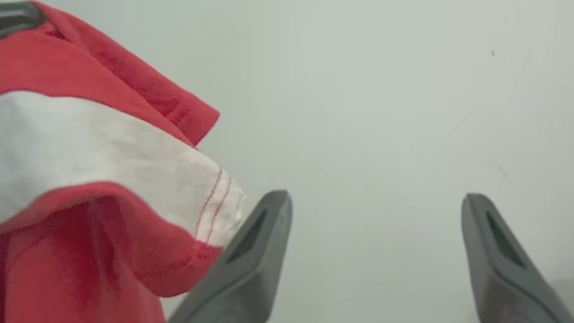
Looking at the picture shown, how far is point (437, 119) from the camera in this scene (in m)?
0.589

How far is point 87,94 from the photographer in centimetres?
16.6

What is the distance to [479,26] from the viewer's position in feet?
1.775

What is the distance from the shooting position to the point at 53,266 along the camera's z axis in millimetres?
168

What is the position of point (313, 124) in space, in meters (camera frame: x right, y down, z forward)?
(0.039, -0.055, 0.650)

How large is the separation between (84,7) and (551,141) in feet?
2.314

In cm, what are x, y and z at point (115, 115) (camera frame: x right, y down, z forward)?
(-5.8, -1.6, 16.7)

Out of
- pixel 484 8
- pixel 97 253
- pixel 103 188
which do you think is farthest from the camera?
pixel 484 8

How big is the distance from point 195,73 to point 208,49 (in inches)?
1.65

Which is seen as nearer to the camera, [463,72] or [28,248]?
[28,248]

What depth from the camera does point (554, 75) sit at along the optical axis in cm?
52.2

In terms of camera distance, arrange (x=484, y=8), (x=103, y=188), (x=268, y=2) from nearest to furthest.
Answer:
1. (x=103, y=188)
2. (x=484, y=8)
3. (x=268, y=2)

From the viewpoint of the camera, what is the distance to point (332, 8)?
0.600m

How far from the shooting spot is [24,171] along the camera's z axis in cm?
15.3

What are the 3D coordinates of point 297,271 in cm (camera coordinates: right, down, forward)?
(1.6, 18.2, 72.2)

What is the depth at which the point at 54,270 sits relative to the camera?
0.169 meters

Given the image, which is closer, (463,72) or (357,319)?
(463,72)

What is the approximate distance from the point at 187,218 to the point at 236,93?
51.4 cm

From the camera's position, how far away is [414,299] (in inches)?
26.38

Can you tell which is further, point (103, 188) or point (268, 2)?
point (268, 2)

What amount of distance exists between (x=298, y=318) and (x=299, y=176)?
254mm

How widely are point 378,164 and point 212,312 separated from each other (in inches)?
22.57

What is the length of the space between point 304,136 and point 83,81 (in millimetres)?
498
